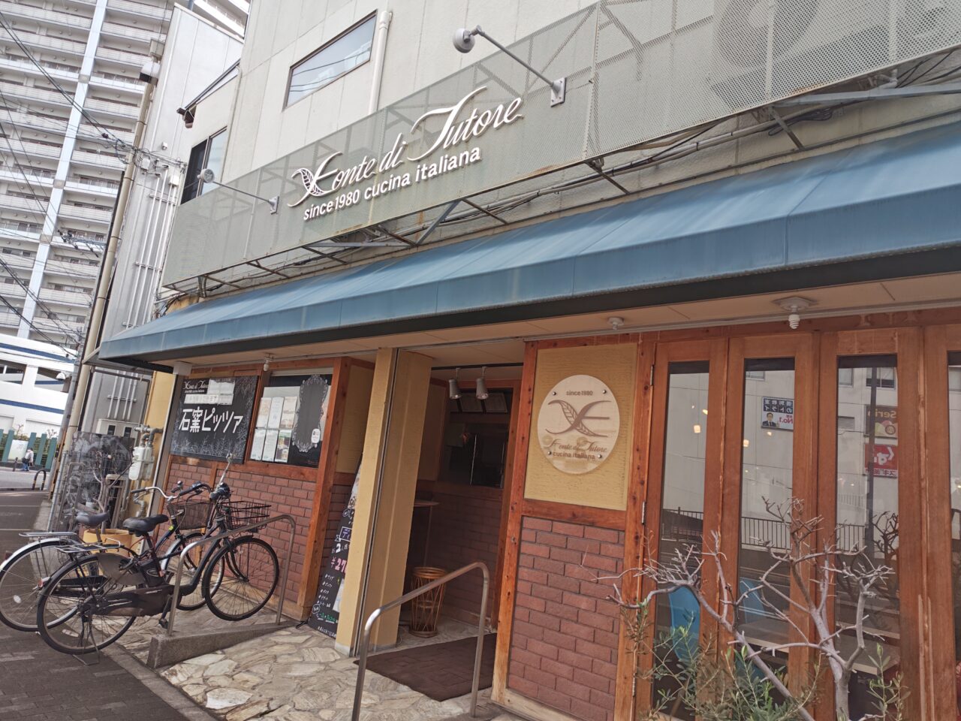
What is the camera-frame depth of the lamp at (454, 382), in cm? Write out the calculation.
Edges: (455, 368), (458, 399)
True span across the view ~ 28.0 cm
Apparent span = sqrt((458 - 455)**2 + (399 - 368)**2) = 31 px
Focal length ~ 640 px
Depth = focal length * true span / apparent span = 640 * 28.0 / 31 = 578.1 cm
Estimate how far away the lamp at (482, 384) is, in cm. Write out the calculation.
Edges: (482, 367), (482, 400)
True span across the view ~ 28.8 cm
Apparent span = 400 - 367 = 33 px
Depth = focal length * true span / apparent span = 640 * 28.8 / 33 = 558.5 cm
